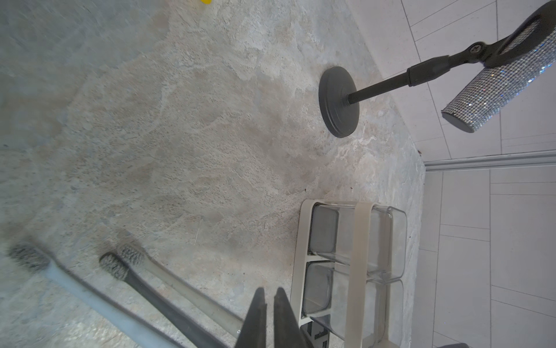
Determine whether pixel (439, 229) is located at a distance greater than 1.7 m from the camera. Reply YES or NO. NO
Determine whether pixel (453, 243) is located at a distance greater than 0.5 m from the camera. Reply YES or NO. YES
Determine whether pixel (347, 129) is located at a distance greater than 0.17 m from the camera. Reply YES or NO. YES
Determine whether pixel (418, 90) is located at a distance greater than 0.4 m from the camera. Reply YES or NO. YES
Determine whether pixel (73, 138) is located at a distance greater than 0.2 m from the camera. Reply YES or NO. NO
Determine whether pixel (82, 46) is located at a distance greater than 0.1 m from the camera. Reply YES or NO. YES
